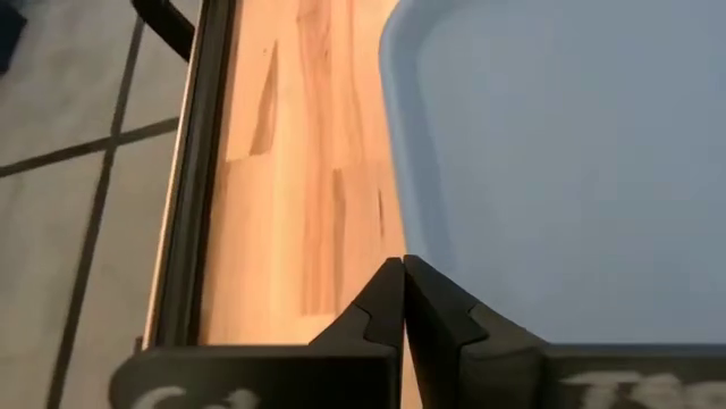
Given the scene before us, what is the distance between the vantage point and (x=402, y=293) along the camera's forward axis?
0.08m

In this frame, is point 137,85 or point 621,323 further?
point 137,85

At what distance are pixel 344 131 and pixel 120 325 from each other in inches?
57.69

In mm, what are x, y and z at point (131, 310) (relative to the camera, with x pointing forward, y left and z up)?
(1322, 856, -371)

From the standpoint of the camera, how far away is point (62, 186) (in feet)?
5.59

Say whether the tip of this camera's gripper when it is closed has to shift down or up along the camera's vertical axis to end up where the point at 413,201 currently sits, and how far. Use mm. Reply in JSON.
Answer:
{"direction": "up", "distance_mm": 23}

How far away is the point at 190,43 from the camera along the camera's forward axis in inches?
14.31

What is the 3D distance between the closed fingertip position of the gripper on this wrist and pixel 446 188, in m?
0.10

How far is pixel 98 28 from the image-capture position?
208.3 centimetres

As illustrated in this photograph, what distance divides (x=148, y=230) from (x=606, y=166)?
157.9 cm

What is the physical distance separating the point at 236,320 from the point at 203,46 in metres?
0.22

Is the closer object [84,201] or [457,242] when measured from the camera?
[457,242]

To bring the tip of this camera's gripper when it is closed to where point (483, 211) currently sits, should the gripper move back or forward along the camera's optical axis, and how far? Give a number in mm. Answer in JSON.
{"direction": "forward", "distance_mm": 80}

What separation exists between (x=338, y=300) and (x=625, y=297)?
0.448 ft

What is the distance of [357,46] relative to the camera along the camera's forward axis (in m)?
0.26

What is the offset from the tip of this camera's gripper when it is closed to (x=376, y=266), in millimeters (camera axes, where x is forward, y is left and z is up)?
(95, 5, -13)

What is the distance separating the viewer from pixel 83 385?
1.29 meters

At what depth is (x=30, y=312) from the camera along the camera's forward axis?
149.6 centimetres

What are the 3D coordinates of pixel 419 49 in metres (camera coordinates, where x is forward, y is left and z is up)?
(0.238, -0.034, 0.103)

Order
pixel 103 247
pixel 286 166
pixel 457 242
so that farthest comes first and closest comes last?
pixel 103 247 > pixel 286 166 > pixel 457 242

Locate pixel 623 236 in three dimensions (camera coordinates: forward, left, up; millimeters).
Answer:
(165, -116, -13)

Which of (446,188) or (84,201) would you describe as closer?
(446,188)

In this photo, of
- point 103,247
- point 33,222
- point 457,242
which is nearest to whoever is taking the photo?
point 457,242

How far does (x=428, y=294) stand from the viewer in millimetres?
78

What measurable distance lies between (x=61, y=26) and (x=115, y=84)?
88.3cm

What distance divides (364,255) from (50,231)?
6.576 feet

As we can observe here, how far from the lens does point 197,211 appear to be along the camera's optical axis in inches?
9.92
